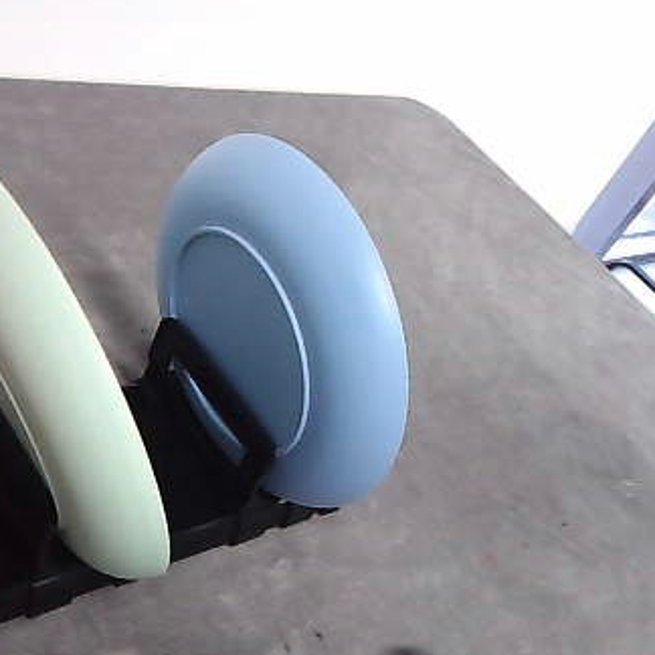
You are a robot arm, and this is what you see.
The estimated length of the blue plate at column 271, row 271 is 18.1 cm.
